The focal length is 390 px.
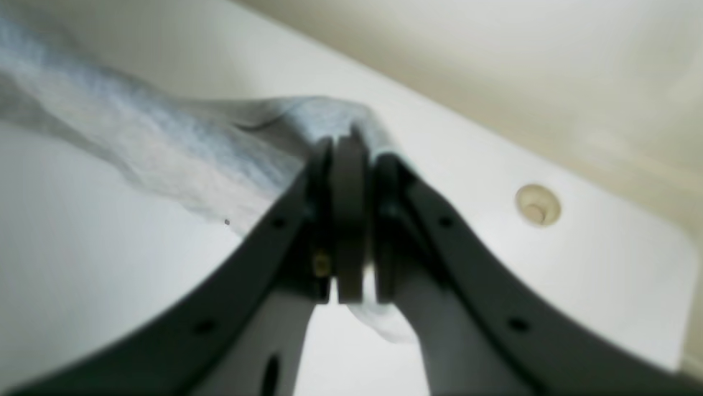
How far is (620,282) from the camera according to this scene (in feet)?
1.687

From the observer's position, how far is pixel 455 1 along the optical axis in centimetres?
50.2

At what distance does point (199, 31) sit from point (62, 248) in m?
0.360

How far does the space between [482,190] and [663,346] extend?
0.297m

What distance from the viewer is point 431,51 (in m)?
0.580

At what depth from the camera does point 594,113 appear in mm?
519

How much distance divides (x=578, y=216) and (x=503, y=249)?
12.5 centimetres

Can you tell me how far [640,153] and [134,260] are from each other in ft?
2.214

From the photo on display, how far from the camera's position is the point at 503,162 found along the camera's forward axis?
56.2cm

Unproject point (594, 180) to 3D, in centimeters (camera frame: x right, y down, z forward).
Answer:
(37.9, -2.7, 60.1)

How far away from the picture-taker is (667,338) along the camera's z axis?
19.49 inches

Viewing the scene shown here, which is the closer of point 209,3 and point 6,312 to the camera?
point 6,312

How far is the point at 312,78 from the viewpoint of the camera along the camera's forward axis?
0.591 m

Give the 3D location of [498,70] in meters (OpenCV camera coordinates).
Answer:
(0.209, -0.180, 0.545)

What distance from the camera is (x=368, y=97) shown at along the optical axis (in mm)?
586

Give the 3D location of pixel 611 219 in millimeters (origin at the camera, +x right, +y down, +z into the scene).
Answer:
(367, 30, 544)

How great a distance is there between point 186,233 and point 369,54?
39.1cm

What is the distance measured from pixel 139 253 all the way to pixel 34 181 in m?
0.169

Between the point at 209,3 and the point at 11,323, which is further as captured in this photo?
the point at 209,3

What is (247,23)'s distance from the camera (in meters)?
0.618
